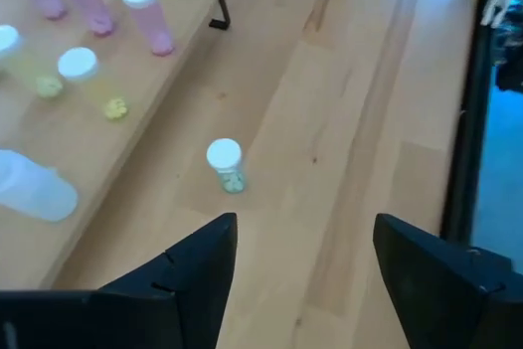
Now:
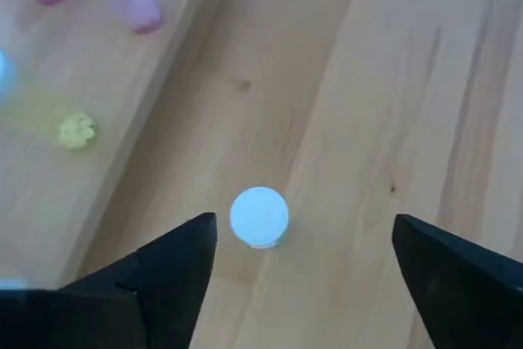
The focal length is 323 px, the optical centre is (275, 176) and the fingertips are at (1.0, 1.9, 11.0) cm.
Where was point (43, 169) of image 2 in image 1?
[91, 129]
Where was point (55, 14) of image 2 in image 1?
[104, 42]
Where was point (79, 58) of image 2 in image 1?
[118, 67]
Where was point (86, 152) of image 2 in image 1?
[119, 121]
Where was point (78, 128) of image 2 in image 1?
[116, 107]
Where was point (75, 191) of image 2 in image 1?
[110, 143]
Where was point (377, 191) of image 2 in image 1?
[305, 161]
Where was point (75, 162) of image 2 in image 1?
[111, 127]
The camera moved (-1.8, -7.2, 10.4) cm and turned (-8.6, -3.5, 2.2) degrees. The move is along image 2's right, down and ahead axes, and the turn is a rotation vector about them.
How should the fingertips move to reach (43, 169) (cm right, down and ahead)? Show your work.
In image 1: (91, 129)
Lens distortion: small
Corrected for the turn = (91, 129) rotated by (8.6, 3.5, -2.2) degrees = (108, 87)
Shift in y = 87 − 169 = -82 px
Pixels from centre = 87 − 176 = -89 px
Depth = (focal length × move down − pixels from centre × move ahead) / shift = (323 × (-7.2) − (-89) × 10.4) / (-82) = (-2325.6 − (-925.6)) / (-82) = -1400 / (-82) = 17.1 cm
Right of the camera ≈ -12.5 cm
Down from the camera ≈ -0.4 cm
From the fingertips = (right, down, depth) − fingertips = (-12.5, -0.4, 17.1) − (1.0, 1.9, 11.0) = (-13.5, -2.3, 6.1) cm
Between the fingers? no
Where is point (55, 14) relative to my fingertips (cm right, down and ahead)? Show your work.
In image 1: (104, 42)
Lens distortion: small
Corrected for the turn = (104, 42) rotated by (8.6, 3.5, -2.2) degrees = (111, -7)
Shift in x = 111 − 55 = 56 px
Pixels from centre = 111 − 275 = -164 px
Depth = (focal length × move right − pixels from centre × move ahead) / shift = (323 × (-1.8) − (-164) × 10.4) / 56 = (-581.4 − (-1705.6)) / 56 = 1124.2 / 56 = 20.1 cm
Right of the camera ≈ -13.9 cm
Down from the camera ≈ -10.2 cm
From the fingertips = (right, down, depth) − fingertips = (-13.9, -10.2, 20.1) − (1.0, 1.9, 11.0) = (-14.9, -12.1, 9.1) cm
Between the fingers? no
